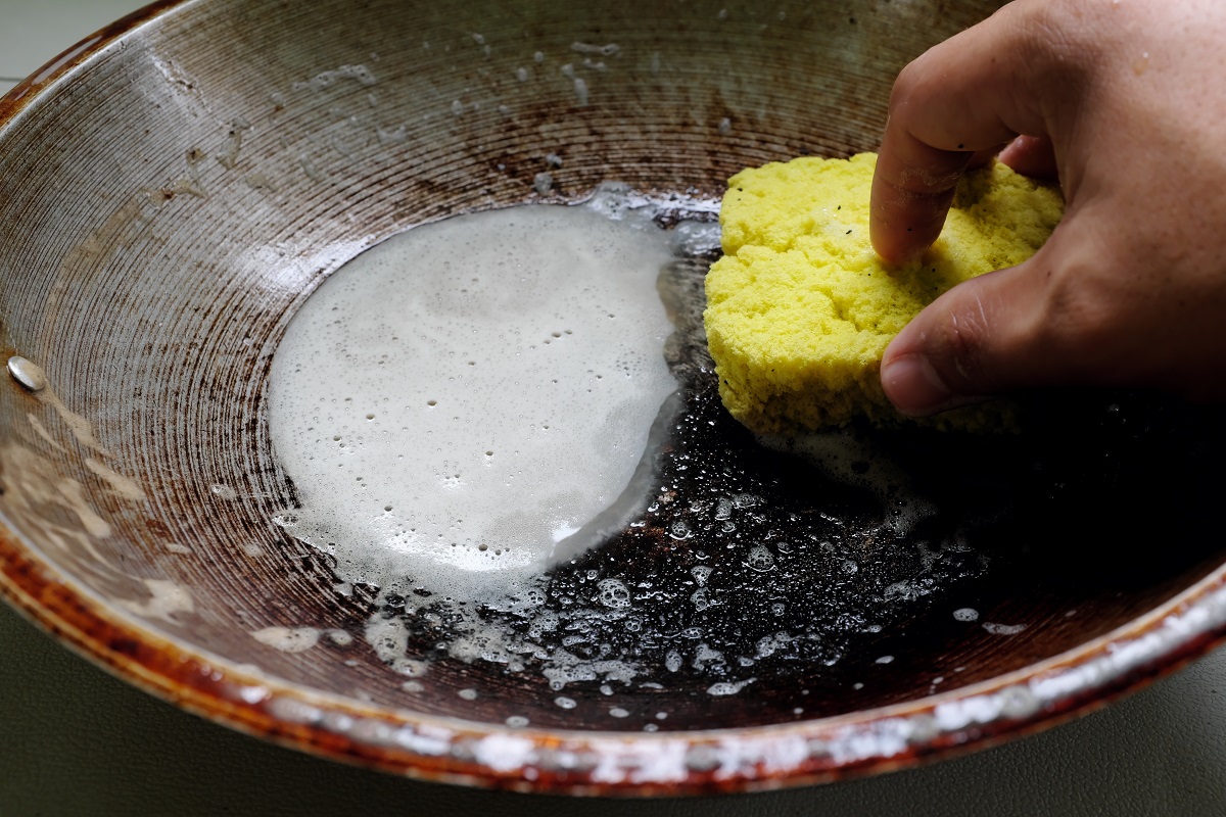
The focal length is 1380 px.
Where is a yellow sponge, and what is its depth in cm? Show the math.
Position in the image: (841, 288)
Edge pixels: (711, 354), (1044, 185)
Apparent size = sqrt((1044 - 711)**2 + (354 - 185)**2) = 373 px
Physical size ~ 9.5 cm
Distance from the camera = focal length * physical size / apparent size = 1380 * 9.5 / 373 = 35.1 cm
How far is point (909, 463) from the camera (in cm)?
34.4
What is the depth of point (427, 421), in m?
0.359
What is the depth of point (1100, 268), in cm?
27.2
